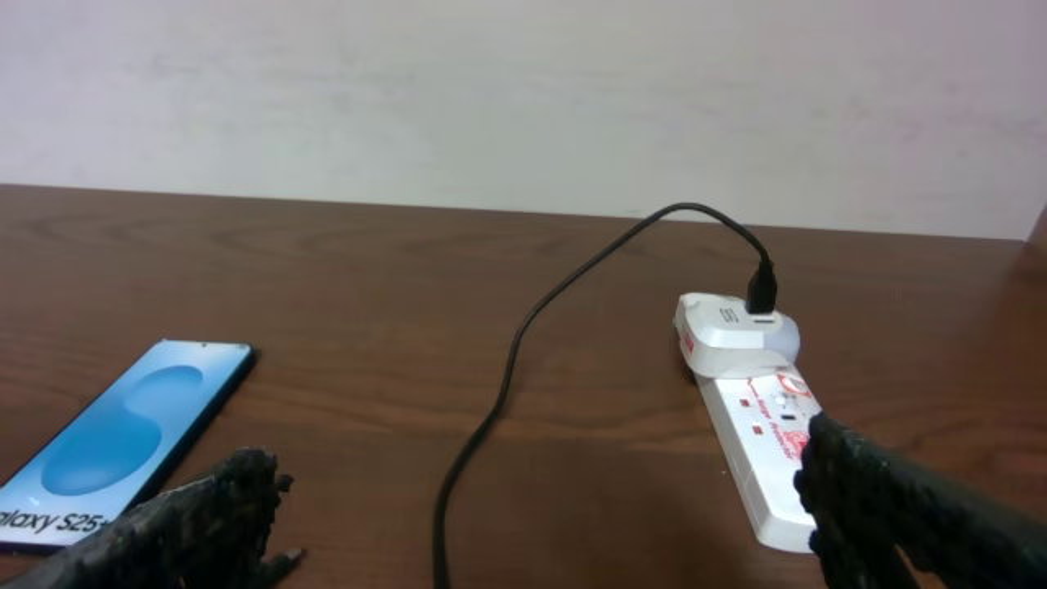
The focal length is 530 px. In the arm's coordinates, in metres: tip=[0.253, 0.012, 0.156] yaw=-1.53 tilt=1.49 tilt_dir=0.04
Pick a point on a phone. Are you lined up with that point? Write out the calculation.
Phone: pixel (103, 465)
Spot straight below the gripper: below the picture
Gap right in the picture ≈ -0.208 m
Gap up in the picture ≈ 0.125 m
Picture right, in the arm's axes = (cos(yaw), sin(yaw)) = (cos(-1.53), sin(-1.53)) = (0.041, -0.999)
Picture up, in the arm's axes = (-sin(yaw), cos(yaw)) = (0.999, 0.041)
Move = gap right × picture right + gap up × picture up = -0.208 × (0.041, -0.999) + 0.125 × (0.999, 0.041) = (0.116, 0.213) m
Goal = tip + move = (0.253, 0.012) + (0.116, 0.213) = (0.369, 0.225) m
Distance to move = √(0.116² + 0.213²) = 0.243 m
Lined up (within 0.02 m)? 0.243 ≥ 0.02, so no
